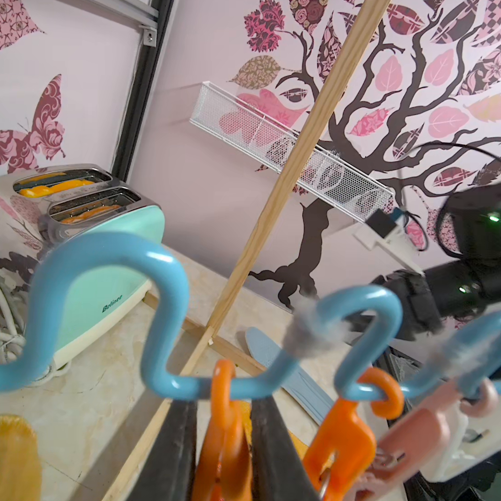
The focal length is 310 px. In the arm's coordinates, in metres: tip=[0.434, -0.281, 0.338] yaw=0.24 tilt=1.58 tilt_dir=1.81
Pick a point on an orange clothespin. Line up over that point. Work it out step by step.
Orange clothespin: at (221, 479)
Where the gripper would land: (218, 408)
Error right in the image: about -0.001 m
Error up in the image: about -0.020 m
Image right, in the arm's axes = (cos(yaw), sin(yaw)) = (cos(0.24), sin(0.24)) = (0.971, 0.238)
Image up, in the arm's axes = (-sin(yaw), cos(yaw)) = (-0.238, 0.971)
Move = error right * image right + error up * image up = -0.001 * (0.971, 0.238) + (-0.020) * (-0.238, 0.971) = (0.004, -0.020) m
Goal = tip + move = (0.434, -0.281) + (0.004, -0.020) = (0.438, -0.301) m
Distance to move = sqrt(0.004^2 + (-0.020)^2) = 0.02040 m
Lined up to begin with (within 0.02 m)? 0.02040 >= 0.02, so no
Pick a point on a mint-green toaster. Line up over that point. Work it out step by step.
Mint-green toaster: at (29, 209)
Where the gripper would land: (218, 408)
Error right in the image: about -0.195 m
Error up in the image: about 0.278 m
Image right, in the arm's axes = (cos(yaw), sin(yaw)) = (cos(0.24), sin(0.24)) = (0.971, 0.238)
Image up, in the arm's axes = (-sin(yaw), cos(yaw)) = (-0.238, 0.971)
Move = error right * image right + error up * image up = -0.195 * (0.971, 0.238) + 0.278 * (-0.238, 0.971) = (-0.256, 0.224) m
Goal = tip + move = (0.434, -0.281) + (-0.256, 0.224) = (0.178, -0.057) m
Distance to move = sqrt((-0.256)^2 + 0.224^2) = 0.340 m
Lined up to begin with (within 0.02 m)? 0.340 >= 0.02, so no
